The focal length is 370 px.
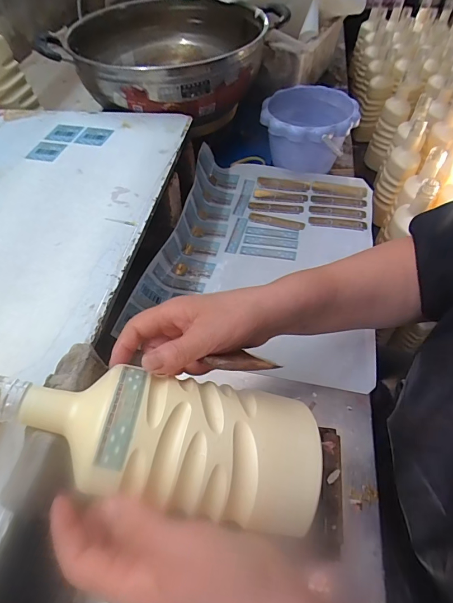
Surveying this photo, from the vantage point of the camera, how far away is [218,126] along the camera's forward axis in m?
0.67

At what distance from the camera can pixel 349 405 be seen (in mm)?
422

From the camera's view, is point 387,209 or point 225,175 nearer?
point 225,175

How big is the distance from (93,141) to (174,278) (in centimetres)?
22.9

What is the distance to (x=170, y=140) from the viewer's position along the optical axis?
0.51 metres

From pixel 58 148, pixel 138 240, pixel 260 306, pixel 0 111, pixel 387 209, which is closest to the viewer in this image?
pixel 260 306

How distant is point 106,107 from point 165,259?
0.901 ft

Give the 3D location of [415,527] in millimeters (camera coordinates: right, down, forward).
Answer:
(152, 182, 297)

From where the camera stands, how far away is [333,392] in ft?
1.41

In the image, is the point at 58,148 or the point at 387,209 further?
the point at 387,209

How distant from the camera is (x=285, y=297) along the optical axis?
0.31 metres

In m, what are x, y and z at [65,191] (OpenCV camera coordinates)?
(-0.204, -0.139, 0.467)

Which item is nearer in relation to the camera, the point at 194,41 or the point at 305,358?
the point at 305,358

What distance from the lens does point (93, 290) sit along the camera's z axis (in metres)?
0.37

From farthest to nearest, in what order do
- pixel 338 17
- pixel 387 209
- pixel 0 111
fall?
pixel 387 209 → pixel 338 17 → pixel 0 111

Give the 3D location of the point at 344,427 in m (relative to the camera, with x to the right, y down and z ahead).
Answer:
(0.132, 0.141, 0.411)

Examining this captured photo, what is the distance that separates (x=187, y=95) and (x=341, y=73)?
692 mm

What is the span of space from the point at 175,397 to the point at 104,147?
400 millimetres

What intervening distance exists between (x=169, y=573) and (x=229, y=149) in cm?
66.2

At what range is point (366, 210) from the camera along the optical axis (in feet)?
2.03

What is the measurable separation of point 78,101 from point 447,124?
873 millimetres

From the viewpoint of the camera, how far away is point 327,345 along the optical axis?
45.4cm

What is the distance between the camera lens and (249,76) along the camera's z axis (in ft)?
1.92
